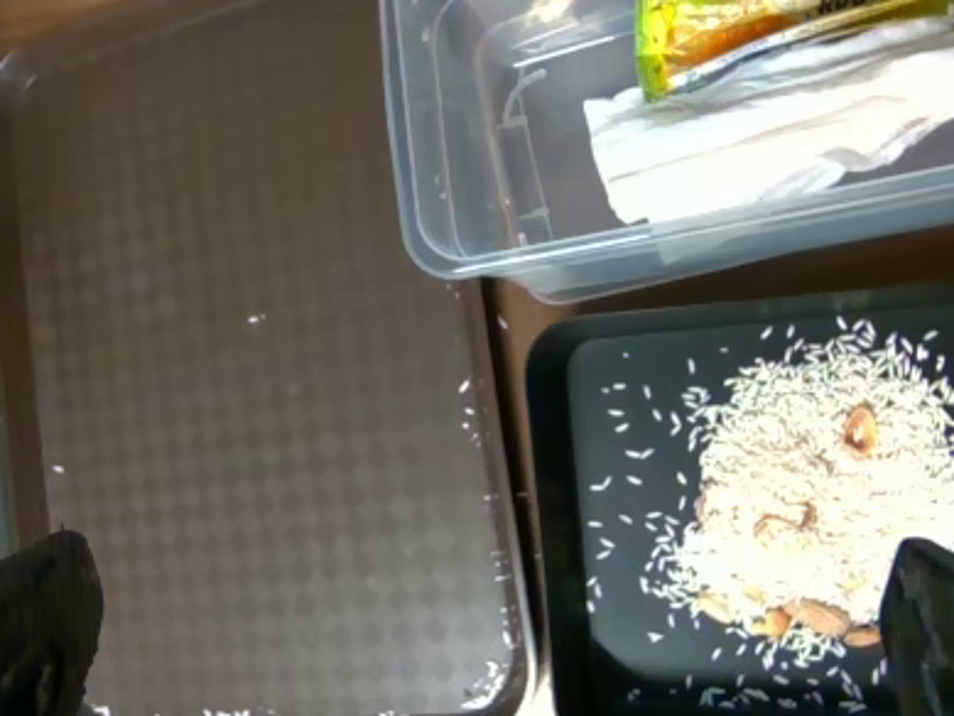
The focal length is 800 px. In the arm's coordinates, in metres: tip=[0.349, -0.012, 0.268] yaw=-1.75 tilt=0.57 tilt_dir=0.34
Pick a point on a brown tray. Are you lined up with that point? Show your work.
Brown tray: pixel (246, 371)
Where the gripper would land: (669, 429)
Offset right in the image ≈ -0.220 m
Offset up in the image ≈ 0.024 m
Image right, in the arm's axes = (cos(yaw), sin(yaw)) = (cos(-1.75), sin(-1.75)) = (-0.178, -0.984)
Image up, in the arm's axes = (-sin(yaw), cos(yaw)) = (0.984, -0.178)
Move = offset right × image right + offset up × image up = -0.220 × (-0.178, -0.984) + 0.024 × (0.984, -0.178) = (0.063, 0.212) m
New position = tip + move = (0.349, -0.012) + (0.063, 0.212) = (0.412, 0.200) m
Length of the move = √(0.063² + 0.212²) = 0.221 m
Lined up (within 0.02 m)? 0.221 ≥ 0.02, so no
